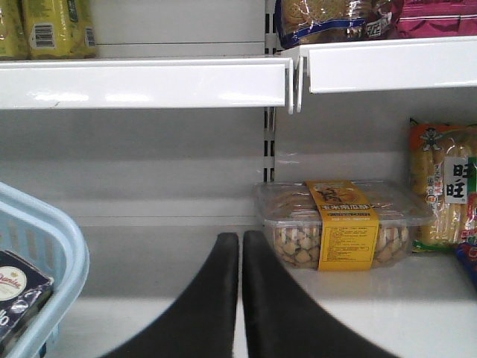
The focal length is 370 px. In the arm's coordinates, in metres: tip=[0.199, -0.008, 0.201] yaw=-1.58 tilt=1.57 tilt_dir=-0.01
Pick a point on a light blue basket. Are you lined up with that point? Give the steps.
Light blue basket: pixel (37, 231)
Going straight down, the gripper lands: below the picture
Gap right in the picture ~ -0.155 m
Gap up in the picture ~ 0.153 m
Picture right, in the arm's axes = (cos(yaw), sin(yaw)) = (cos(-1.58), sin(-1.58)) = (-0.009, -1.000)
Picture up, in the arm's axes = (-sin(yaw), cos(yaw)) = (1.000, -0.009)
Move = gap right * picture right + gap up * picture up = -0.155 * (-0.009, -1.000) + 0.153 * (1.000, -0.009) = (0.154, 0.154) m
New position = tip + move = (0.199, -0.008) + (0.154, 0.154) = (0.353, 0.146) m
Distance to move = sqrt(0.154**2 + 0.154**2) = 0.218 m
Lined up (within 0.02 m)? 0.218 >= 0.02, so no
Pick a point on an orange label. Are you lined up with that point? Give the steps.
Orange label: pixel (350, 227)
Going straight down, the gripper lands: below the picture
Gap right in the picture ~ 0.150 m
Gap up in the picture ~ 0.318 m
Picture right, in the arm's axes = (cos(yaw), sin(yaw)) = (cos(-1.58), sin(-1.58)) = (-0.009, -1.000)
Picture up, in the arm's axes = (-sin(yaw), cos(yaw)) = (1.000, -0.009)
Move = gap right * picture right + gap up * picture up = 0.150 * (-0.009, -1.000) + 0.318 * (1.000, -0.009) = (0.317, -0.153) m
New position = tip + move = (0.199, -0.008) + (0.317, -0.153) = (0.516, -0.161) m
Distance to move = sqrt(0.317**2 + (-0.153)**2) = 0.352 m
Lined up (within 0.02 m)? 0.352 >= 0.02, so no
